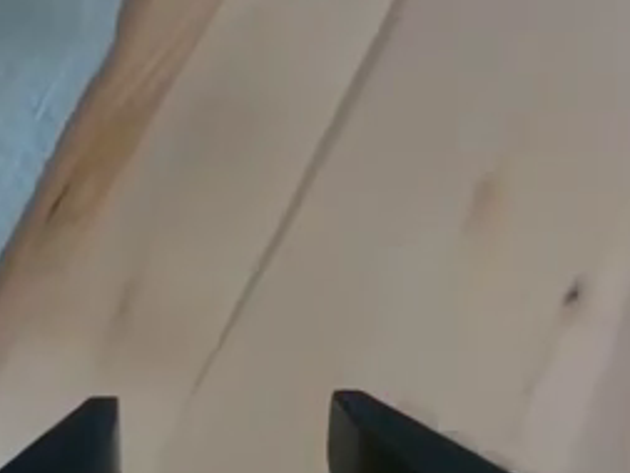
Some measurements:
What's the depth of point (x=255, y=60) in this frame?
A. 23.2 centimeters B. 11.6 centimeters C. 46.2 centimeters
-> A
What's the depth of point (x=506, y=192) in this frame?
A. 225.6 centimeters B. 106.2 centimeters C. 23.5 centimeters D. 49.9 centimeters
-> C
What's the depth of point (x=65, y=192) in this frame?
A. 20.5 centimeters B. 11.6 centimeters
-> A
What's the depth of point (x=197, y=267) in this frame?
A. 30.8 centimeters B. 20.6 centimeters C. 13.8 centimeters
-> B
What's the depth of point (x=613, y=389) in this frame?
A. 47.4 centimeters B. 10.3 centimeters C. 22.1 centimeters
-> C
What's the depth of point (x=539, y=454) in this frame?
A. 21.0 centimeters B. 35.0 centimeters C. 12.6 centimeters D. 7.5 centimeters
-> A
